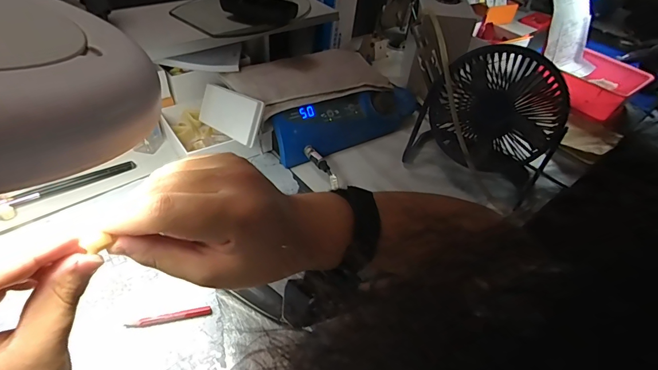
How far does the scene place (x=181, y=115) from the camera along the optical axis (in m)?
0.56

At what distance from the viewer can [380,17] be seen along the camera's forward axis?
75.3 cm

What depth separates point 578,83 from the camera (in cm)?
73.9

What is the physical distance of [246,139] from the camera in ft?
1.54

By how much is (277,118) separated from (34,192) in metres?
0.31

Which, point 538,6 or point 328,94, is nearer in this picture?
point 328,94

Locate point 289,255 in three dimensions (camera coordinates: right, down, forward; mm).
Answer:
(-26, 45, 234)

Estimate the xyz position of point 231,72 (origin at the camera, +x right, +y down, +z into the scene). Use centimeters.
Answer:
(-14.8, -17.1, 55.3)

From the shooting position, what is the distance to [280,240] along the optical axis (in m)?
0.22

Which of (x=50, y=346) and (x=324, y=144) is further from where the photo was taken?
(x=324, y=144)

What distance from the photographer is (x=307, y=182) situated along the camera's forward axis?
0.52 meters

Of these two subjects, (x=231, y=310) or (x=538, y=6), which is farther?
(x=538, y=6)

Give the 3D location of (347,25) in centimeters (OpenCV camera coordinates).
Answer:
(3.6, -32.2, 73.4)

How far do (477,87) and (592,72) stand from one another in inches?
20.97

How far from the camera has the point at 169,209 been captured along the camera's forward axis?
18.3cm

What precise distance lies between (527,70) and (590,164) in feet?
0.77

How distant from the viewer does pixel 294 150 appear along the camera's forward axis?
523mm

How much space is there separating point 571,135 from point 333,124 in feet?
1.66

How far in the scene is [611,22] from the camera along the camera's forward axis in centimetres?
126.8

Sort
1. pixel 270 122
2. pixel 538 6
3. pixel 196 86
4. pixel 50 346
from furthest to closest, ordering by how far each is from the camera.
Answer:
pixel 538 6, pixel 196 86, pixel 270 122, pixel 50 346

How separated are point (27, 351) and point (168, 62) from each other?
459 millimetres

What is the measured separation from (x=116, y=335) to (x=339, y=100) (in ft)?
1.35

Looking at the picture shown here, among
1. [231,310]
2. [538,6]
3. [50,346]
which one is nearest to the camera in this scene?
[50,346]
